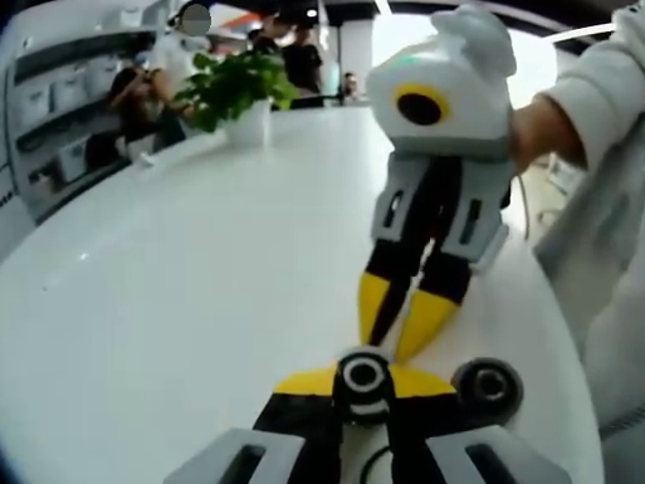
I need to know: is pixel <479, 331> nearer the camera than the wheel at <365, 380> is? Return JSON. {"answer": false}
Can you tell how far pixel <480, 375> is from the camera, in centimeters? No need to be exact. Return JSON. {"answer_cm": 10}
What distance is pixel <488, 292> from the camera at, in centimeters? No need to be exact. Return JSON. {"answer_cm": 18}
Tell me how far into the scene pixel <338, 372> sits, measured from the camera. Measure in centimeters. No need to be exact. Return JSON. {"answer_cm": 11}
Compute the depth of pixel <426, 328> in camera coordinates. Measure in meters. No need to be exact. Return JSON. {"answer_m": 0.12}
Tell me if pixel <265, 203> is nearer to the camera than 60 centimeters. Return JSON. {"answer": true}
